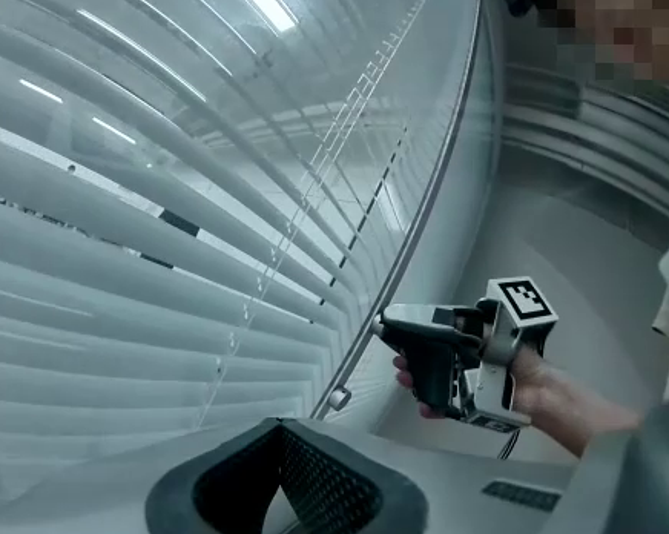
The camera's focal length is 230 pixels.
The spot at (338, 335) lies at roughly 0.268 m from the camera.
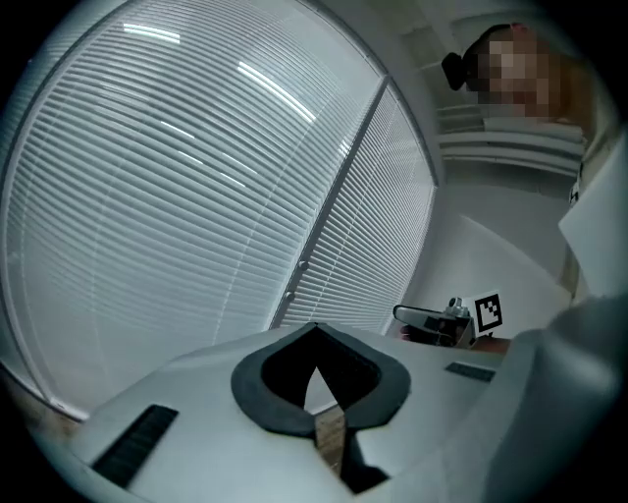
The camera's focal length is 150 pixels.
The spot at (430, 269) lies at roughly 1.234 m from the camera.
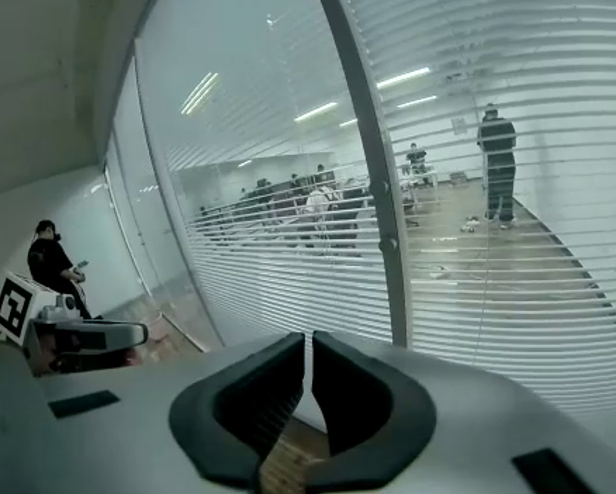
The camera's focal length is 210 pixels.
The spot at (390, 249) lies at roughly 0.429 m from the camera.
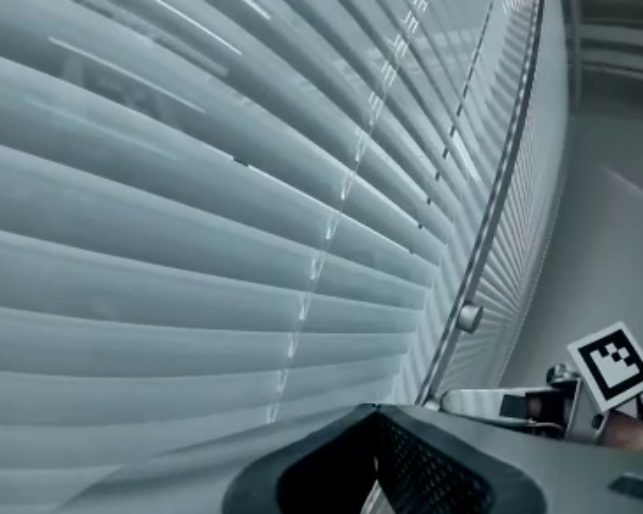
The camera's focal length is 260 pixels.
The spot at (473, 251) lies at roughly 0.233 m from the camera.
